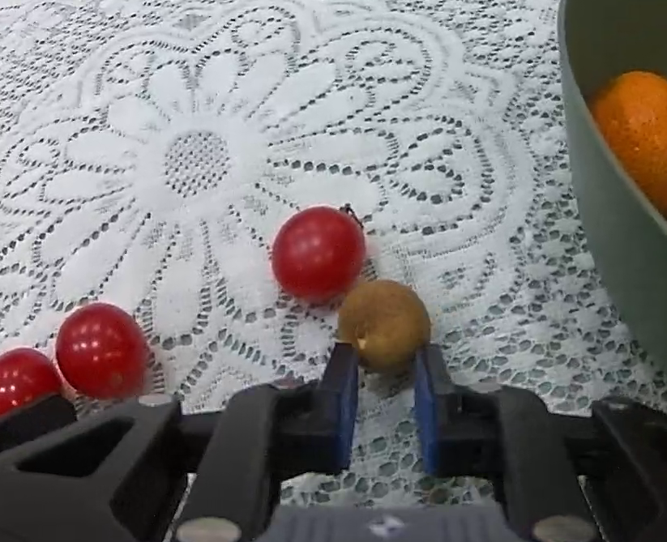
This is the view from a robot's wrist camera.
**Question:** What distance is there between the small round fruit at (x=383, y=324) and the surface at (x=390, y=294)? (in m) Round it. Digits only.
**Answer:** 0.01

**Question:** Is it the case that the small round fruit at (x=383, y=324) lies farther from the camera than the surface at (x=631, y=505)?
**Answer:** yep

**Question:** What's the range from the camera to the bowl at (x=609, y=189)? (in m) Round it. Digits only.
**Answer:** 0.12

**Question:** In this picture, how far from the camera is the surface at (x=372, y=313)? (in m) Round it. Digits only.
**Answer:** 0.15

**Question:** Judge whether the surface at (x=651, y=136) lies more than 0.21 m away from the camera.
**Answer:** nope

